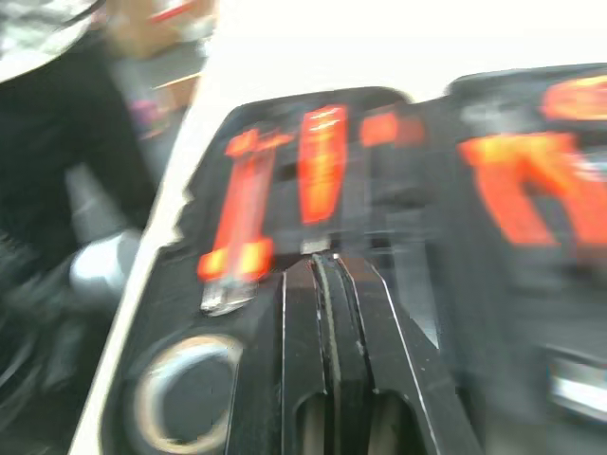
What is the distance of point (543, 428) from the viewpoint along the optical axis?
0.12 meters

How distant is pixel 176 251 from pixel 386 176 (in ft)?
0.40

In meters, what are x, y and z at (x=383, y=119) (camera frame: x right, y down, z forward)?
(0.052, -0.071, 0.245)

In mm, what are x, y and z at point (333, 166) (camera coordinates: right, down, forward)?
(18, -37, 226)

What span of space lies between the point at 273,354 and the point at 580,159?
0.674 ft

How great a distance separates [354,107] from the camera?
26.3 cm

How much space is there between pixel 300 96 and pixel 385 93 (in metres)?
0.06

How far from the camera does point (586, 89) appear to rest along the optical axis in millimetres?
223

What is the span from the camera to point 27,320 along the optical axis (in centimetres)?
29.9

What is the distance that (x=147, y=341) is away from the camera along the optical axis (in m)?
0.17

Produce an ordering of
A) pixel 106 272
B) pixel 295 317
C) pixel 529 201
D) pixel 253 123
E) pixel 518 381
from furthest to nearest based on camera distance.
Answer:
pixel 106 272
pixel 253 123
pixel 529 201
pixel 518 381
pixel 295 317

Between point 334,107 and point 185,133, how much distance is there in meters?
0.14

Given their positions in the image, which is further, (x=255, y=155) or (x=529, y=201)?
(x=255, y=155)

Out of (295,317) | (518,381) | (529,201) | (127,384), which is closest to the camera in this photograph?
(295,317)

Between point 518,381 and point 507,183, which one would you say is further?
point 507,183

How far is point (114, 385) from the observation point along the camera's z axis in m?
0.15

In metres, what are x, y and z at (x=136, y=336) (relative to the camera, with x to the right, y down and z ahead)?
(-0.075, 0.048, 0.167)

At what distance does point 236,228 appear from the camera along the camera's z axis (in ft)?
0.67

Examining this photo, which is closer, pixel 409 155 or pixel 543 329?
pixel 543 329

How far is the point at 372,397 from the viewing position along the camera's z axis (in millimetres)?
57

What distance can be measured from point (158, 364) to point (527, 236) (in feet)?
0.56

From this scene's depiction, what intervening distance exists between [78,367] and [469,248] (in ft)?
1.00

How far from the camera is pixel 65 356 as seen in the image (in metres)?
0.30
